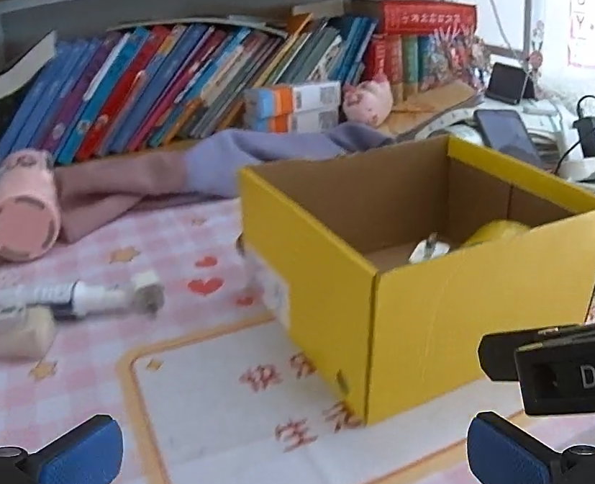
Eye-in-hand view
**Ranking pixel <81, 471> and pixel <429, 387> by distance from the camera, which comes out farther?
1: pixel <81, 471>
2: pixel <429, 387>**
2

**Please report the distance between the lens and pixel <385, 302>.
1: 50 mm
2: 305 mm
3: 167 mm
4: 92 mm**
2

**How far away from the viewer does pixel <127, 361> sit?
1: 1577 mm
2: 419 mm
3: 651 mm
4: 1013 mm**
2

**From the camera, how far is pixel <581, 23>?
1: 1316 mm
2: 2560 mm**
1

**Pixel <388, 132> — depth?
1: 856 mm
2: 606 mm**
1

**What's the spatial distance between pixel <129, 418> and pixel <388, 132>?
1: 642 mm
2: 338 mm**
1

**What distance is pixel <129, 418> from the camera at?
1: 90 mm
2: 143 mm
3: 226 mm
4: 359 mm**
4

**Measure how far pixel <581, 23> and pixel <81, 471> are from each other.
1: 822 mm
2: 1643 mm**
2

